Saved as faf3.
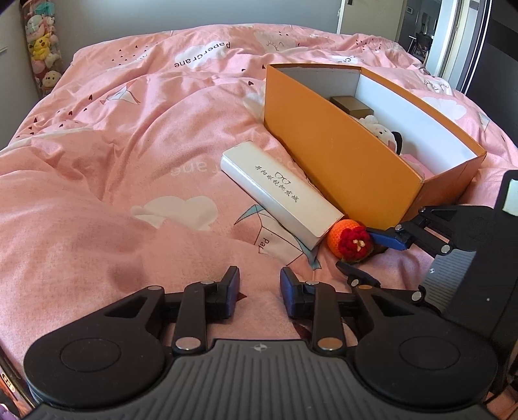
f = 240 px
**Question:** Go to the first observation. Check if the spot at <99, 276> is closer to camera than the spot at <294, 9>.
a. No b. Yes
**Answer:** b

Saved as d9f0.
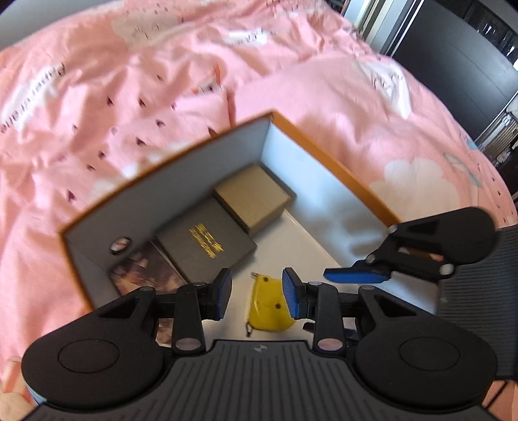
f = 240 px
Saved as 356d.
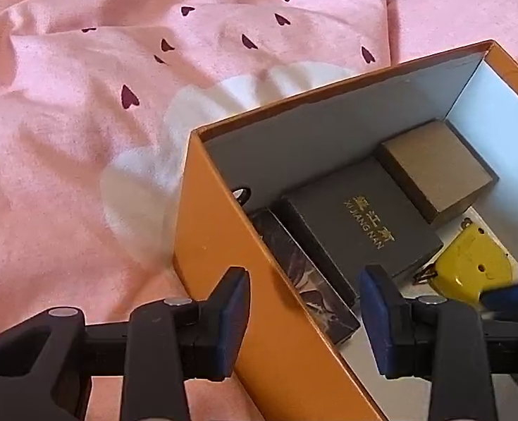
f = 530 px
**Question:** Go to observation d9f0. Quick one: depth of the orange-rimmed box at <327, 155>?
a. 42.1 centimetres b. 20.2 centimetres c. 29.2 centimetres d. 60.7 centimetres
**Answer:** b

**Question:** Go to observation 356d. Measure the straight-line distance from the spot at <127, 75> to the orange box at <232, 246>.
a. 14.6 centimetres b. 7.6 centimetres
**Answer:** a

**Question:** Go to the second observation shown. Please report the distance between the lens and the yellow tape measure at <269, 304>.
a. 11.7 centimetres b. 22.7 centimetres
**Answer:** b

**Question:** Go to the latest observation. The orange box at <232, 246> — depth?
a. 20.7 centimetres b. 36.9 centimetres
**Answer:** a

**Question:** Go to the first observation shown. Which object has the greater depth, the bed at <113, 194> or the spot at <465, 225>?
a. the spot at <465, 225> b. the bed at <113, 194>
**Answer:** b

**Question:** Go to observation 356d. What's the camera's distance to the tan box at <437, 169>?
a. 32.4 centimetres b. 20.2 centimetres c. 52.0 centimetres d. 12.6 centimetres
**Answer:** a

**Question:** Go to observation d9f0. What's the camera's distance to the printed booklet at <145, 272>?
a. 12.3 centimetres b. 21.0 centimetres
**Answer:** b

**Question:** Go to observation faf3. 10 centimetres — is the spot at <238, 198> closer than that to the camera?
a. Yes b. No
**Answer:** b

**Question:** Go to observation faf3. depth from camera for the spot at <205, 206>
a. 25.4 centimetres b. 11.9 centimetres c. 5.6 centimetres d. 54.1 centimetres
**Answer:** a

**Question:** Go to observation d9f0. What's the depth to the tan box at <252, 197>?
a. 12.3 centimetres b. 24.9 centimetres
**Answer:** b

